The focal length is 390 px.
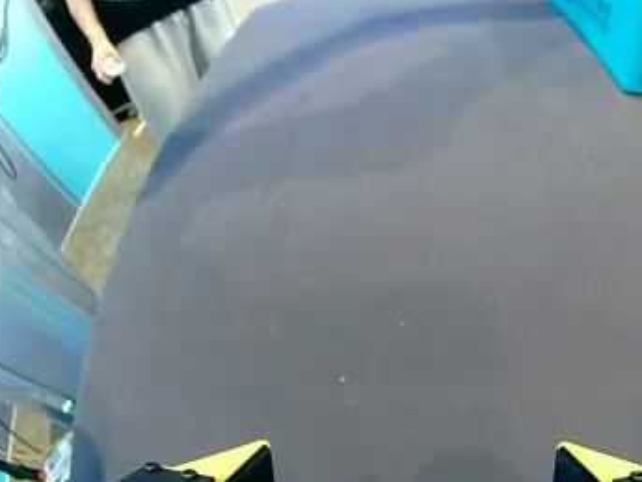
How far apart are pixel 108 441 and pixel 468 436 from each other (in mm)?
330

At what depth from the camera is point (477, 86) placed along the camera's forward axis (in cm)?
41.9

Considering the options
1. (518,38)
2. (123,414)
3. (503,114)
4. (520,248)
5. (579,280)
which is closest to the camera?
(579,280)

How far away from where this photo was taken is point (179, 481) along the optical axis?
7.5 centimetres

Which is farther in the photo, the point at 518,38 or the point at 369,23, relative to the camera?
the point at 369,23

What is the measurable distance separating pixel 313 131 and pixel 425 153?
0.142 metres

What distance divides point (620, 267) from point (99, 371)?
506 millimetres

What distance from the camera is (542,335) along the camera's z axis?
23.6cm

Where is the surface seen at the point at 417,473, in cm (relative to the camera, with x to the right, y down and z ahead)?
(5.7, 14.8, 21.3)

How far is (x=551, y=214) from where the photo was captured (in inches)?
11.38

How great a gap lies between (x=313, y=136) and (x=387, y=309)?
0.788ft

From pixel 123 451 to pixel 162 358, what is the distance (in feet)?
0.324

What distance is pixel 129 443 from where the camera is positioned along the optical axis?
299 millimetres

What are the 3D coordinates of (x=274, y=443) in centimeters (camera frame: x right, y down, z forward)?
(-4.0, 14.4, 25.7)

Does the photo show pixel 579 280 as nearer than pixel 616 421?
No

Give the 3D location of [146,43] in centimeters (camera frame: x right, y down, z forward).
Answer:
(-54.4, -58.9, 97.5)

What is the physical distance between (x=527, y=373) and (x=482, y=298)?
2.58 inches

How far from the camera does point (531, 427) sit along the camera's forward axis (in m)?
0.204

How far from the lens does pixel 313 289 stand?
0.322 m

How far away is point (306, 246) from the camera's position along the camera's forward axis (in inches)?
13.80

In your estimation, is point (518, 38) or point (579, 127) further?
point (518, 38)

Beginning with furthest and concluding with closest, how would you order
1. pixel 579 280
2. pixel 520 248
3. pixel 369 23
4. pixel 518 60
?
pixel 369 23, pixel 518 60, pixel 520 248, pixel 579 280

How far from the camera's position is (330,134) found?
436mm
